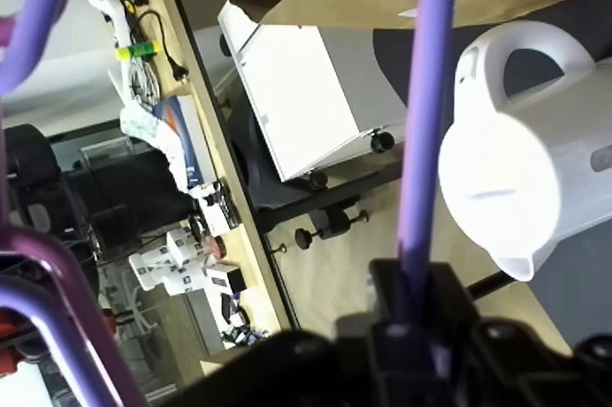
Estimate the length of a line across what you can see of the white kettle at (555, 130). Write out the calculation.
True size ≈ 17.6 cm
Edges: (491, 29), (611, 217)
Apparent size = √((611 - 491)² + (217 - 29)²) = 223 px
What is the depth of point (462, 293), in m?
0.148
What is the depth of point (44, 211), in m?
2.099
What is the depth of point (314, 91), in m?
1.360
